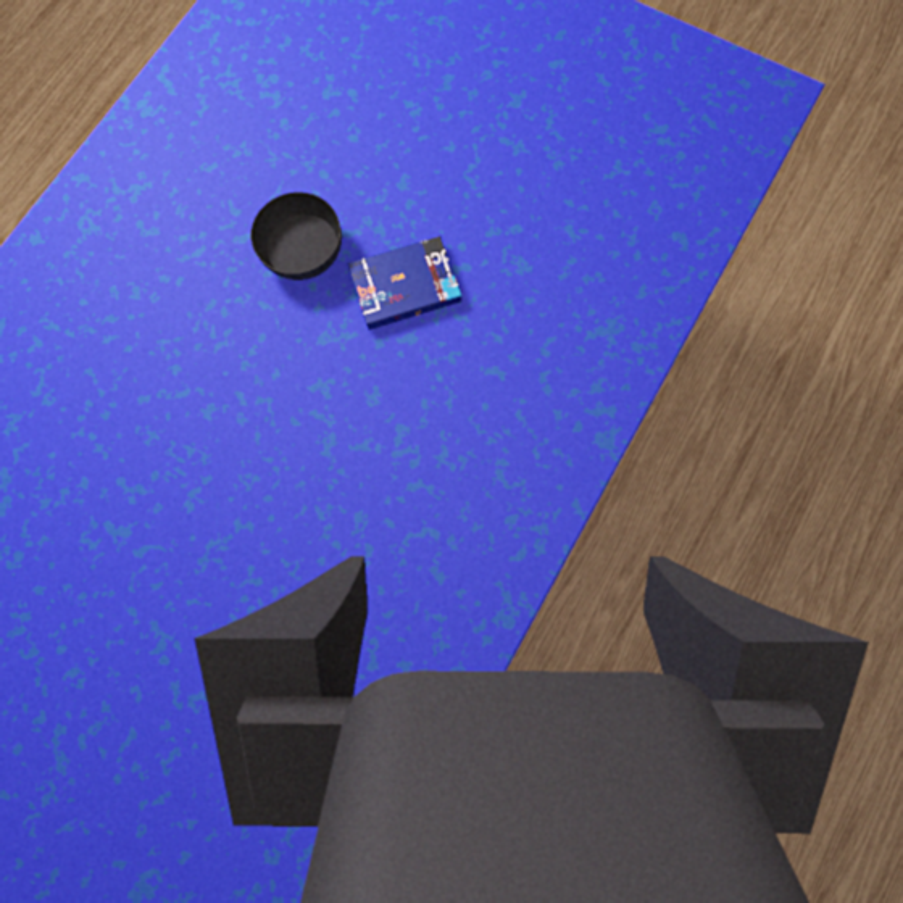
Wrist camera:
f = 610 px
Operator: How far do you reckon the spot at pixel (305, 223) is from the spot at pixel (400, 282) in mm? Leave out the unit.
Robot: 100
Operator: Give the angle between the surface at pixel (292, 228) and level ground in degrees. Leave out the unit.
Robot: 1
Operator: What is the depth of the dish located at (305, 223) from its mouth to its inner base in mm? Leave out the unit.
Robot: 22
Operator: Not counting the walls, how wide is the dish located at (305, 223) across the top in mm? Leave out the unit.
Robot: 70
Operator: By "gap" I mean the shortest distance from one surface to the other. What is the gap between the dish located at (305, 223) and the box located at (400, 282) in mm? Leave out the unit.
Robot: 9
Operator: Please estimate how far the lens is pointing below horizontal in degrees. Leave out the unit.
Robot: 78
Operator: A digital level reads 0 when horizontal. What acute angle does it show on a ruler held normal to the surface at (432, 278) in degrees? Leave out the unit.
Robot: 90
